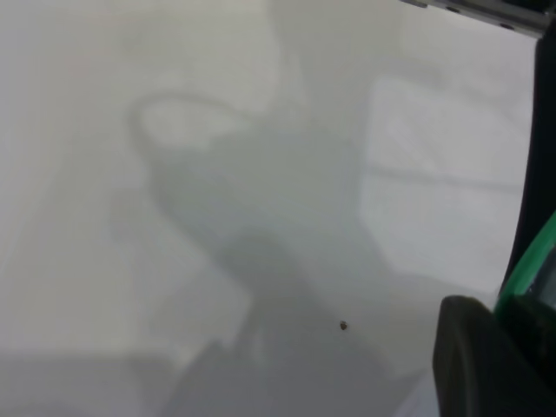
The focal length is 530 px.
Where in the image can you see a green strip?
(531,268)

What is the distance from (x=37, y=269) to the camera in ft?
0.846

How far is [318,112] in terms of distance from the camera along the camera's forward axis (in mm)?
351

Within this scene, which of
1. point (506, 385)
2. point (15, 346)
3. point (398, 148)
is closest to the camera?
point (506, 385)

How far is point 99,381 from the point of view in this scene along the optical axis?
0.822ft

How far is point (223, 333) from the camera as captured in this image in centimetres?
27.6

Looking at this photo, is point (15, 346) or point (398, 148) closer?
point (15, 346)

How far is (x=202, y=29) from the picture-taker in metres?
0.343

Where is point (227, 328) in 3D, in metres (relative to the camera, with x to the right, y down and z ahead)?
(-0.030, 0.060, 0.278)

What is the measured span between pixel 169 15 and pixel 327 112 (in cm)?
11.8

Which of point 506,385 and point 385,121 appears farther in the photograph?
point 385,121

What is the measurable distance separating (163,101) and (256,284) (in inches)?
4.75

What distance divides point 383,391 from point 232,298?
9.8cm

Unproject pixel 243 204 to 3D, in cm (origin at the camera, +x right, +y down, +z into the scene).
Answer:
(-2.3, -0.6, 30.6)

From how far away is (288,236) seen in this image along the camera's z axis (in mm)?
309

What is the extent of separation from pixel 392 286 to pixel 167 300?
135mm

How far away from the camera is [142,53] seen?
1.053 feet

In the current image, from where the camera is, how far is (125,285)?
0.269m
